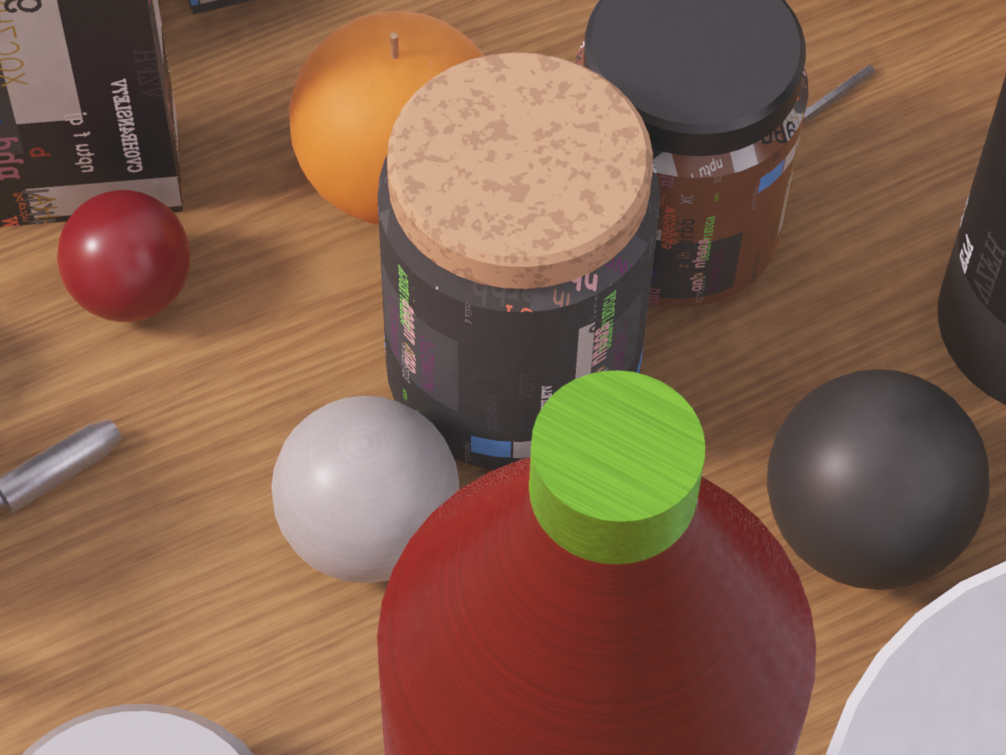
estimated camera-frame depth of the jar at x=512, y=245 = 67.2 cm.
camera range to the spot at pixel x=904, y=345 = 79.7 cm.
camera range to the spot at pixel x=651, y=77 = 72.9 cm.
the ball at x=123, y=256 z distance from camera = 76.4 cm.
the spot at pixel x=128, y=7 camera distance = 72.8 cm.
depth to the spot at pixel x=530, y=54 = 70.8 cm.
